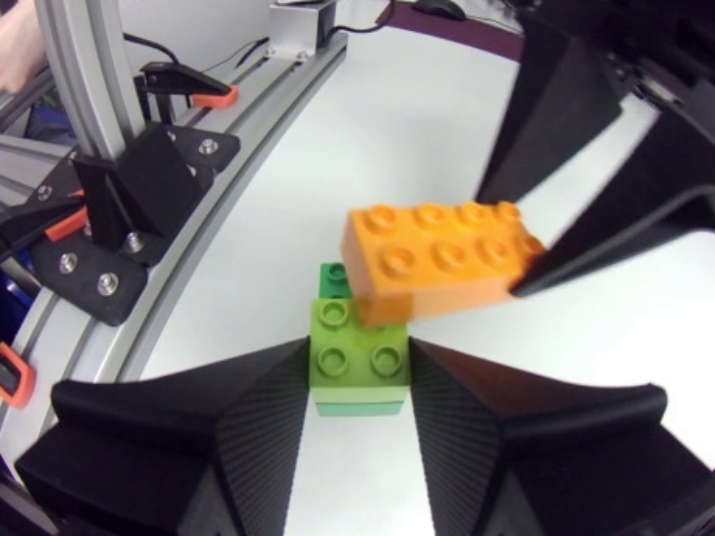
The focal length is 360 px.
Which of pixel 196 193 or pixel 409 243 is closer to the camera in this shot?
pixel 409 243

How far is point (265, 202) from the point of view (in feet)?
0.863

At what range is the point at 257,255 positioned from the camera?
9.32 inches

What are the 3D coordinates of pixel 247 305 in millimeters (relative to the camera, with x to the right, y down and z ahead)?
(-69, 24, 216)

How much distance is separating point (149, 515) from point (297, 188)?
0.871 feet

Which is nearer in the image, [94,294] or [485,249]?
[485,249]

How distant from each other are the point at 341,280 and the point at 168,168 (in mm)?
121

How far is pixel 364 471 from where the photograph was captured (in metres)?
0.169

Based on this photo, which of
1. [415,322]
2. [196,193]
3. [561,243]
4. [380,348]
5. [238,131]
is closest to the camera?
[561,243]

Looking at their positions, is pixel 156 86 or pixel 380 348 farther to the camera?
pixel 156 86

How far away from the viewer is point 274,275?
230 mm

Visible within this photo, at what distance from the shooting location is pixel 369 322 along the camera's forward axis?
10.5 centimetres

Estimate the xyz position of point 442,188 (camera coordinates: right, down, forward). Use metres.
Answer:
(0.073, -0.068, 0.295)

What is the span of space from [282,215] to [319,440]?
161mm

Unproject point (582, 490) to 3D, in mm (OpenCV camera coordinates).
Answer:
(27, 28, 30)

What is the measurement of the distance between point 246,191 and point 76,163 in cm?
14.2

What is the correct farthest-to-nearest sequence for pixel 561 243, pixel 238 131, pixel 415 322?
pixel 238 131 → pixel 415 322 → pixel 561 243

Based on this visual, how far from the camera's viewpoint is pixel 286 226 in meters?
0.253

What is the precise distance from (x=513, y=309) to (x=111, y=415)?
0.803 ft

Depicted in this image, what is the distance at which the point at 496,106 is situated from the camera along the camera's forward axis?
0.402m

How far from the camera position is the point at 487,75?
0.462 m

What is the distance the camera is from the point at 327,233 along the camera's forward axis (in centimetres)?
25.4

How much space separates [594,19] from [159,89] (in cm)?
33.6
